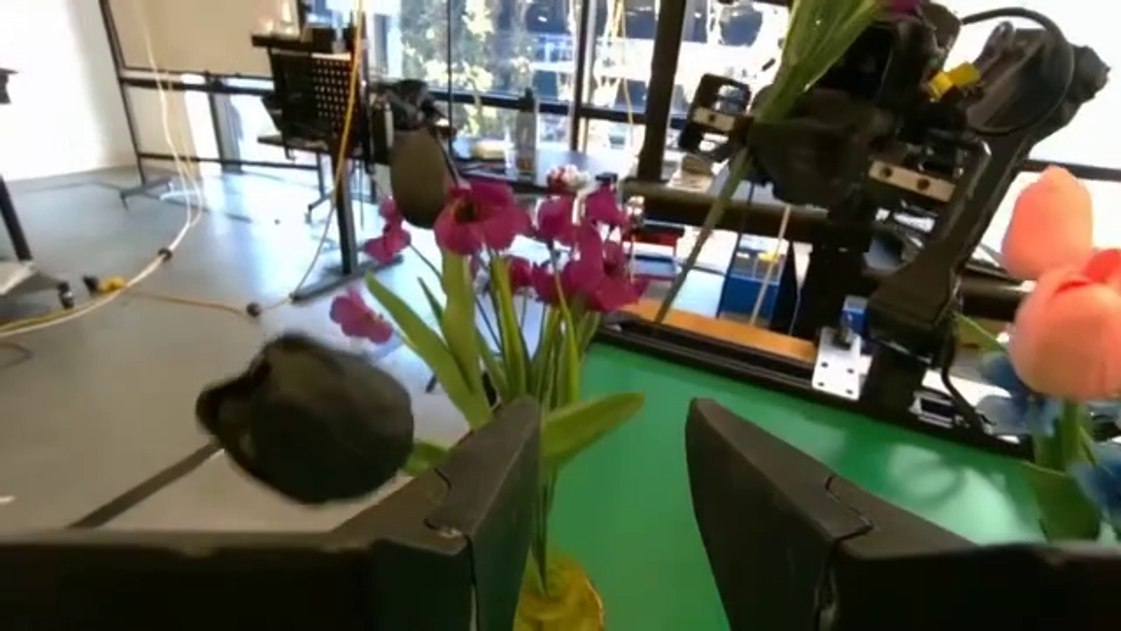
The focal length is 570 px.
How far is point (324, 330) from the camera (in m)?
2.65
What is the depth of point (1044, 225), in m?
0.25
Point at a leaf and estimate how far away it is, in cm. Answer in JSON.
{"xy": [578, 423], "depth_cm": 17.8}
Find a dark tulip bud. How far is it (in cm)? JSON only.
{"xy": [309, 418], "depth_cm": 11.4}
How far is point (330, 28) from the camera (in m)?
2.11
